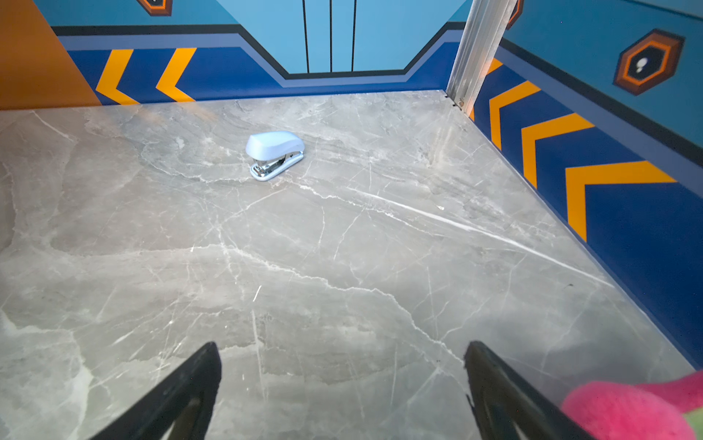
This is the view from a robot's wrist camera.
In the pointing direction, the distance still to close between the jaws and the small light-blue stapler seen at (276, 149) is 7 in.
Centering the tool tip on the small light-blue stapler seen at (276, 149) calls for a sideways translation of 3 in left.
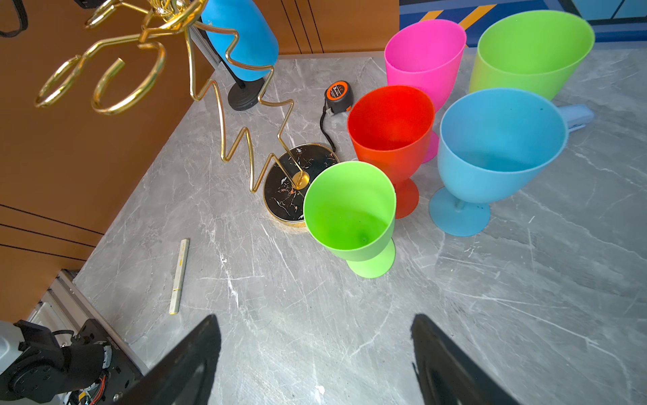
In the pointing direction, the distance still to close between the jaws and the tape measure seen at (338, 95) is 17 in.
